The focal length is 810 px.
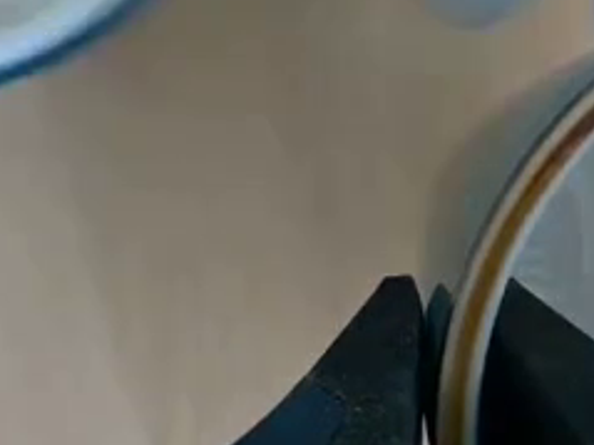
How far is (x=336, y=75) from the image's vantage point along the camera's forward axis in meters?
0.216

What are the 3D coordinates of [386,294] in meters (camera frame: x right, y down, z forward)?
(0.011, 0.009, 0.100)

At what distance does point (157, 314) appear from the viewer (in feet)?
0.726

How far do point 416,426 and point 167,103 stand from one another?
0.148 metres

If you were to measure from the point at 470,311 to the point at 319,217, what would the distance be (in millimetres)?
143

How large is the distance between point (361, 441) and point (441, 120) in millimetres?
171

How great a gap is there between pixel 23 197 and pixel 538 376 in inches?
6.28

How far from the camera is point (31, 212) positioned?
20.7 centimetres

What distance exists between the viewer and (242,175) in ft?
0.711

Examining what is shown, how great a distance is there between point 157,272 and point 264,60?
0.205ft

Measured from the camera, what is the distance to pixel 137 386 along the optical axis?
0.226m

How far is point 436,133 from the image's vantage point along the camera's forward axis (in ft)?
0.738

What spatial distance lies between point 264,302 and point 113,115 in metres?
0.065

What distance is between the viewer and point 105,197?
211mm

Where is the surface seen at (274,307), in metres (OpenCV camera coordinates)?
(-0.006, 0.023, 0.228)

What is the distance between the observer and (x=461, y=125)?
226 millimetres

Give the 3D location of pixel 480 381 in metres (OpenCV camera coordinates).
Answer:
(0.019, 0.017, 0.084)

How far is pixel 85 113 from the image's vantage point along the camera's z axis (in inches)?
8.02
